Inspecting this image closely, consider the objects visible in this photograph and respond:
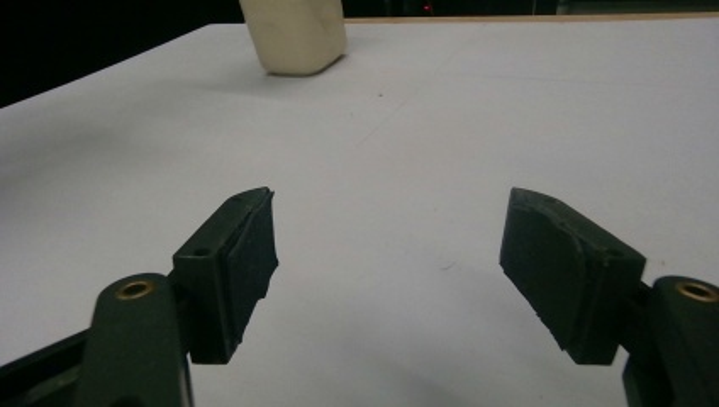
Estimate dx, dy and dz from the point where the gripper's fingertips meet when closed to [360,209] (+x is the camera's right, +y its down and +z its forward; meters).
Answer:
(-0.008, -0.003, 0.093)

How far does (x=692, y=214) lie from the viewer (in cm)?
16.4

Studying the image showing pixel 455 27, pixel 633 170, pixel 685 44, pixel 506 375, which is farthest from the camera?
pixel 455 27

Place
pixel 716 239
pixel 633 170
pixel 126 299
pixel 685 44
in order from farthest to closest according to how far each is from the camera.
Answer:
pixel 685 44 > pixel 633 170 > pixel 716 239 > pixel 126 299

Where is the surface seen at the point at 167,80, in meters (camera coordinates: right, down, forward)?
(-0.236, -0.151, 0.452)

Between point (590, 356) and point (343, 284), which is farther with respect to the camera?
point (343, 284)

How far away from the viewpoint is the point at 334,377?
0.135 meters

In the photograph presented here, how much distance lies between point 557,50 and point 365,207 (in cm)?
25.6

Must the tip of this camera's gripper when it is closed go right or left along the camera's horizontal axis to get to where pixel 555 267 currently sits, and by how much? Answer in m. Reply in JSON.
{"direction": "right", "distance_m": 0.034}

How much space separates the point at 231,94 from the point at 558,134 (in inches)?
11.93

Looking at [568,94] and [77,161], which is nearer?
[568,94]

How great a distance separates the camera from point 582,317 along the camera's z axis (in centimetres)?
7.2

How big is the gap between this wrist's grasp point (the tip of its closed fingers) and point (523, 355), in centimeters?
7.1

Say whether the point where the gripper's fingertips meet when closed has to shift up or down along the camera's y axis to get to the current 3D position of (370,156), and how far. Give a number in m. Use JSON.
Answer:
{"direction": "up", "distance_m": 0.037}

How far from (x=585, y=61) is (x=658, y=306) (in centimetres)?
30.6

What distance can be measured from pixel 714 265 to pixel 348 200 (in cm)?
16.2

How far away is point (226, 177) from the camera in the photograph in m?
0.254

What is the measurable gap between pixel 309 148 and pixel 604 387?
212 mm

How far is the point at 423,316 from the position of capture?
0.487ft

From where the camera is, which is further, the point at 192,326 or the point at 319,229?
the point at 319,229

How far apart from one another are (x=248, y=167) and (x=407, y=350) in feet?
0.575

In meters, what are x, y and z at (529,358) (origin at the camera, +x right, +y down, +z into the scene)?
(0.060, 0.055, 0.129)

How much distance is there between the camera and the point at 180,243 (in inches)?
8.08

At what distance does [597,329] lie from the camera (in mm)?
71

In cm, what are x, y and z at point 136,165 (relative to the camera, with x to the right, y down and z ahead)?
(-17.6, -3.0, 29.0)

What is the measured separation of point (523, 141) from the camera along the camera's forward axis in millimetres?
228

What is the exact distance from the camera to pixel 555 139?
22.5 cm
